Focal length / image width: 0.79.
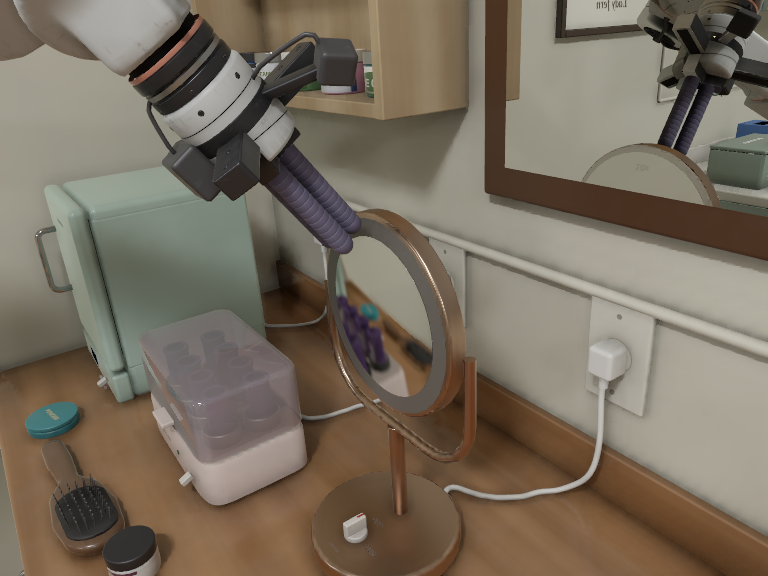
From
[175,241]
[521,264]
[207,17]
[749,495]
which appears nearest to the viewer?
[749,495]

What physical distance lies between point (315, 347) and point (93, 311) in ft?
1.142

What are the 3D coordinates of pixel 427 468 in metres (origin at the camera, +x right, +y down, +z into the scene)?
(0.052, 0.217, 0.732)

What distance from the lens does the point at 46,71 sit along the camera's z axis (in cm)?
93.9

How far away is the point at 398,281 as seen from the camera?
504 millimetres

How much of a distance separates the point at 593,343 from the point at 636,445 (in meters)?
0.114

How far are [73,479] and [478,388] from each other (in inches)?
20.04

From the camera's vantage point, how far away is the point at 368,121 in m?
0.867

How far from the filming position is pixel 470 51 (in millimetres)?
669

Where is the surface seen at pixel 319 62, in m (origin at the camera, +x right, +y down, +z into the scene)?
(-0.040, -0.141, 0.382)

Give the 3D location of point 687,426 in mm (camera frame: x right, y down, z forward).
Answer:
(285, 130, 572)

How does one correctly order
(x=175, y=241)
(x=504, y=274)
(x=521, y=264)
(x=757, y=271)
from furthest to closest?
1. (x=175, y=241)
2. (x=504, y=274)
3. (x=521, y=264)
4. (x=757, y=271)

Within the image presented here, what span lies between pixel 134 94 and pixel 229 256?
341 millimetres

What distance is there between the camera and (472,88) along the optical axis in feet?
2.235

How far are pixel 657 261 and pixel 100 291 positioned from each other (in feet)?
2.293

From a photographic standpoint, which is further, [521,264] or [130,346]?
[130,346]

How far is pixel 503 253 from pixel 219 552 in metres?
0.446

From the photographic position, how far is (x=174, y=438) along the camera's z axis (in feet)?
2.433

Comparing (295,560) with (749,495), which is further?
(295,560)

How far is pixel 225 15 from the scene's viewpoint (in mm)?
994

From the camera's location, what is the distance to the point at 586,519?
643 mm

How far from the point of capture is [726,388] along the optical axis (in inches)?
20.83

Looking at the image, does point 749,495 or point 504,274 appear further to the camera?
point 504,274
